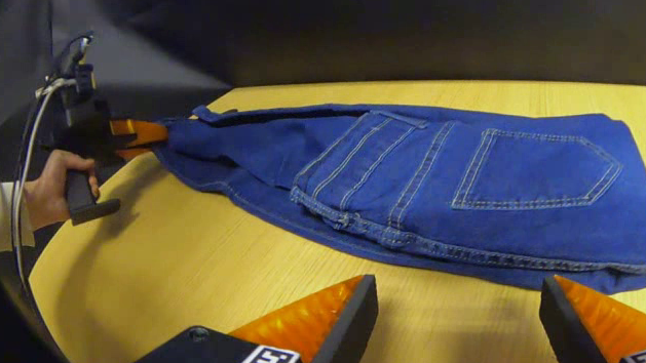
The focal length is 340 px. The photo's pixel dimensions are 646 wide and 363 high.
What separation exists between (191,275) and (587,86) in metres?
0.544

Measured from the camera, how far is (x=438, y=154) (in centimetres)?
28.1

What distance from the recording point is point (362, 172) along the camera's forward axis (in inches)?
11.34

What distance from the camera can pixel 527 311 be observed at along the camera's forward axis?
161mm

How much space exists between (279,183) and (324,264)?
118 mm

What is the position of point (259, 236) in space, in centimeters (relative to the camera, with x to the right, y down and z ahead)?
(-6.4, 5.9, 30.9)

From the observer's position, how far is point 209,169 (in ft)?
1.394

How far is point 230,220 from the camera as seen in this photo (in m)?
0.342

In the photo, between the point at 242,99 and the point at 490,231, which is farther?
the point at 242,99

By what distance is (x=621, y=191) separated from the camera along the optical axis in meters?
0.167

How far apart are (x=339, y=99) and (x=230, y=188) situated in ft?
0.794

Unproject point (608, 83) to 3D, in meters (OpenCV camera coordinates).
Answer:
(0.379, -0.150, 0.300)

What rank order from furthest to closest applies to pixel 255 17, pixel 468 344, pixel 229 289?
pixel 255 17 → pixel 229 289 → pixel 468 344

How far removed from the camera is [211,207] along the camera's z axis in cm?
37.3

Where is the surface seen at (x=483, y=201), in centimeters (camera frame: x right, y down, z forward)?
(11.9, 1.9, 22.6)

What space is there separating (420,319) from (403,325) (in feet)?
0.041

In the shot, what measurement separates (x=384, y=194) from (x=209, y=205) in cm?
22.1

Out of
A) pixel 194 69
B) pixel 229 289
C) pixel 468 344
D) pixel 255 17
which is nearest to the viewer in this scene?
pixel 468 344

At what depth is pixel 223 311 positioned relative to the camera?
0.833ft

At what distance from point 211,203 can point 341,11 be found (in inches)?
13.34

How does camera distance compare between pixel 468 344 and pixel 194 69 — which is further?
pixel 194 69

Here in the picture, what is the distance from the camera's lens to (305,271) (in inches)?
10.19

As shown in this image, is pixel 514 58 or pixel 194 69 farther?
pixel 194 69
